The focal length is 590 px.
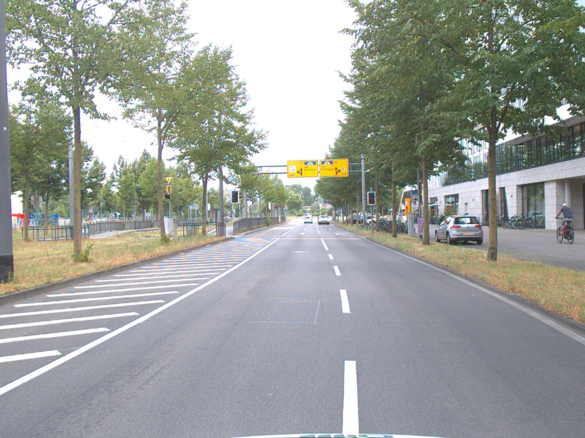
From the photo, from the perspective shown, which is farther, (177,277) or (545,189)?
(545,189)

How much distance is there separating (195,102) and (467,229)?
14454 mm

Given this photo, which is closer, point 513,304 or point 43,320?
point 43,320

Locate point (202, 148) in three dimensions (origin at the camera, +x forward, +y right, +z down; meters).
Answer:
(35.08, -5.30, -4.01)

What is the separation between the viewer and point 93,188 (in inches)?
3041

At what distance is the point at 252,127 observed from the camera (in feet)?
124

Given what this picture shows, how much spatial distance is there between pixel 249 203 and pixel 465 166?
3706 cm

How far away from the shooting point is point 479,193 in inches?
2488

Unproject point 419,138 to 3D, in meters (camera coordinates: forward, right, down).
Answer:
(29.56, 6.43, -3.91)

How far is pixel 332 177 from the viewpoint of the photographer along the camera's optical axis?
6152 cm

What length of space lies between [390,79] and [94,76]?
8.87 m

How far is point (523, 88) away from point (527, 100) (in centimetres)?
41

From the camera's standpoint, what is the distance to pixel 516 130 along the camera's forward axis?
16.8 m

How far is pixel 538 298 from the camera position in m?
9.71

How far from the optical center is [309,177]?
6160 centimetres

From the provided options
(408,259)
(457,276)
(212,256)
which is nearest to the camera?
(457,276)

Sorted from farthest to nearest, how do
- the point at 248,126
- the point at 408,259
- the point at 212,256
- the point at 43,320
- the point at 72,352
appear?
the point at 248,126 > the point at 212,256 > the point at 408,259 > the point at 43,320 > the point at 72,352

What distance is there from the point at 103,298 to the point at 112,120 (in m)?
6.71

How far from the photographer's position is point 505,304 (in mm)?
10043

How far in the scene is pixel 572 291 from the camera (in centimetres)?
1014

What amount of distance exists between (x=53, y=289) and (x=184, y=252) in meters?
12.2

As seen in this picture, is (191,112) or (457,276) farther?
(191,112)

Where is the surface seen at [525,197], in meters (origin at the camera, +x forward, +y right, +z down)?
(50.97, 20.44, -1.81)
